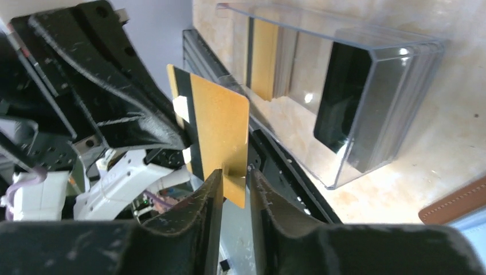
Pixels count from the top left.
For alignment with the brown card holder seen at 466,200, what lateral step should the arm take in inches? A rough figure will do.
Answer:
right 5
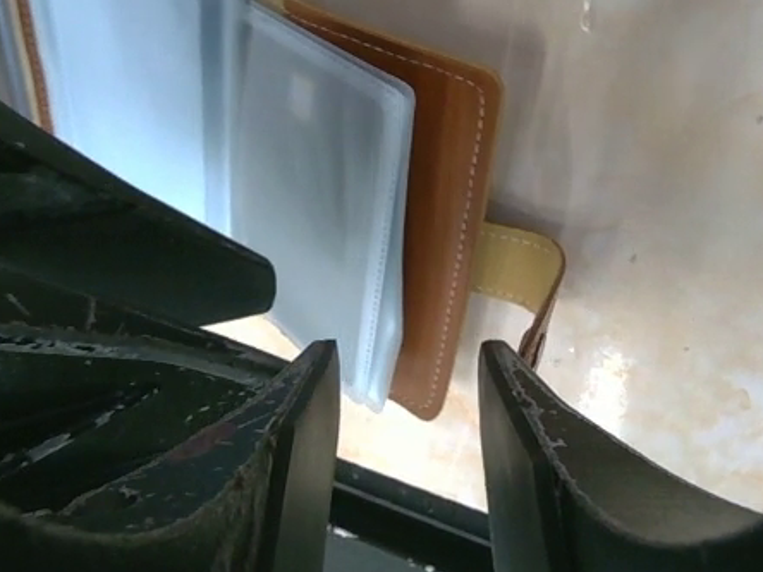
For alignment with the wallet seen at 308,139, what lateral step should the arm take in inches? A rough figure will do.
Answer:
left 1
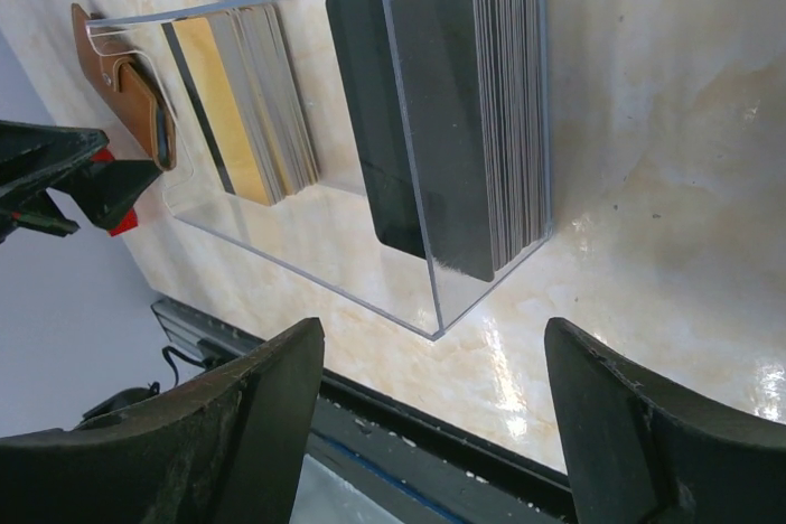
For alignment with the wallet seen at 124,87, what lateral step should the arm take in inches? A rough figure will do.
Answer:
left 9
